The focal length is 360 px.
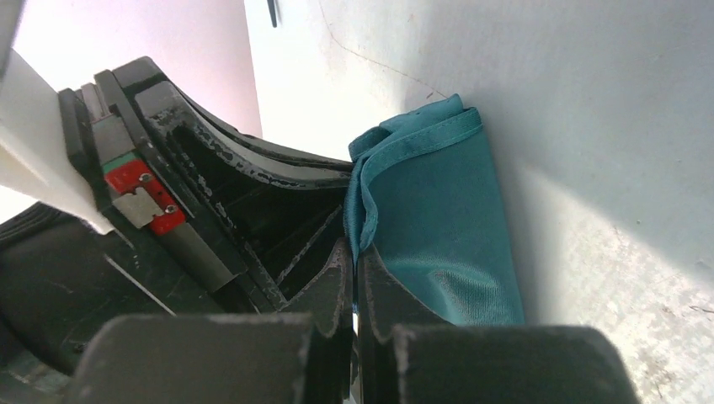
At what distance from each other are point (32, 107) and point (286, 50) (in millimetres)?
296

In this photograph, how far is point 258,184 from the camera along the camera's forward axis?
11.9cm

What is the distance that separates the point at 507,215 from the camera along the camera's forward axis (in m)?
0.155

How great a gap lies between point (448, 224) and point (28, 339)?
137 mm

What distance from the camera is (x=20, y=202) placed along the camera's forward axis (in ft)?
1.681

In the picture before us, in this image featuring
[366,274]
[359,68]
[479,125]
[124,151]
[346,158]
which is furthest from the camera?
[346,158]

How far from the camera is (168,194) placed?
0.085m

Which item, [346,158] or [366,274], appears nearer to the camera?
[366,274]

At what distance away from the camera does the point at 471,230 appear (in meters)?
0.148

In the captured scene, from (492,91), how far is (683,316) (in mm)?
95

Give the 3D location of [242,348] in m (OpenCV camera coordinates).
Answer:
(-0.010, 0.013, 0.031)

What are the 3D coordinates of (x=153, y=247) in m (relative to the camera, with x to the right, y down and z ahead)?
(-0.050, 0.011, 0.088)

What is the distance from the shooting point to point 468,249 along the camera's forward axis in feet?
0.488

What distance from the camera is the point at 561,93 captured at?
11.8 cm

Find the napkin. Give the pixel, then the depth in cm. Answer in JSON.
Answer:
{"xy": [438, 219], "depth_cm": 14.9}

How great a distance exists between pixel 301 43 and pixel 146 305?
10.40 inches

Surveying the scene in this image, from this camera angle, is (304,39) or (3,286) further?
(304,39)

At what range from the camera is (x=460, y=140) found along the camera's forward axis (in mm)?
147
